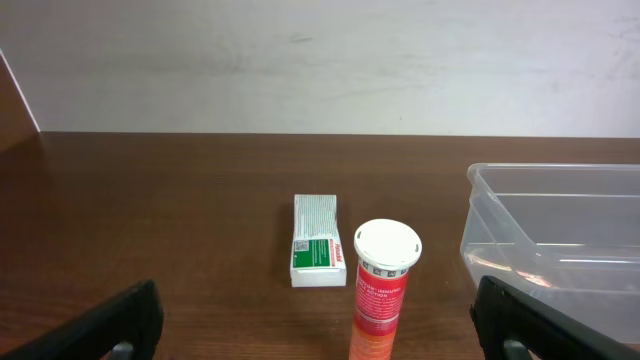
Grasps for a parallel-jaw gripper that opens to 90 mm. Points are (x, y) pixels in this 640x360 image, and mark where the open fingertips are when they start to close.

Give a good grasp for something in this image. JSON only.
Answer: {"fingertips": [[284, 243], [346, 241]]}

